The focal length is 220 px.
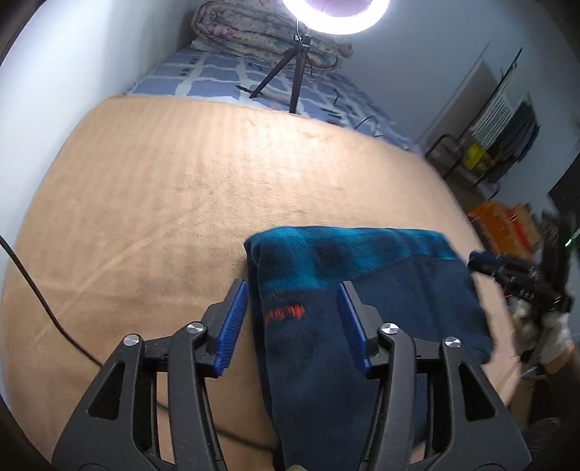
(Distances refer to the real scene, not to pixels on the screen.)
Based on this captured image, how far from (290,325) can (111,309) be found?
153mm

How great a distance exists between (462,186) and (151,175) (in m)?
2.772

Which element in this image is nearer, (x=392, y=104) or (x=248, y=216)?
(x=248, y=216)

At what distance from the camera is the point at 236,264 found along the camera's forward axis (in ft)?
0.675

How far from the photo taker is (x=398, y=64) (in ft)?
4.003

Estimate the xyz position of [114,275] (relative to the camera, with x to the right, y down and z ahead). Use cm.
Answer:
(-15.6, 4.0, 15.2)

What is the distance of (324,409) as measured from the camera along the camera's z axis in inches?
3.30

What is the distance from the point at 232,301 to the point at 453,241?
51.1cm

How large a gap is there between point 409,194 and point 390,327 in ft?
1.456

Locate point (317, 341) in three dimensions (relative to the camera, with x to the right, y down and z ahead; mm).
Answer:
(15, 60, 109)

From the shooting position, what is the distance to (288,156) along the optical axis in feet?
1.116

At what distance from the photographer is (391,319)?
0.428ft

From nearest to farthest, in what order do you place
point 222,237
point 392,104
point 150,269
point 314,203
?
1. point 150,269
2. point 222,237
3. point 314,203
4. point 392,104

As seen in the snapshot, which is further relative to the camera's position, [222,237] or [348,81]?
[348,81]

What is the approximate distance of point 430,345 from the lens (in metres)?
0.063

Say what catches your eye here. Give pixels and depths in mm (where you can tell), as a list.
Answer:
- clothes rack (500, 123)
- black cable (42, 300)
- tripod (297, 73): 391 mm
- tan blanket (174, 188): 226 mm

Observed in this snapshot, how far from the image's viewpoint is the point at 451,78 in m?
1.276

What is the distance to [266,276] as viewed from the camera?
13.4cm
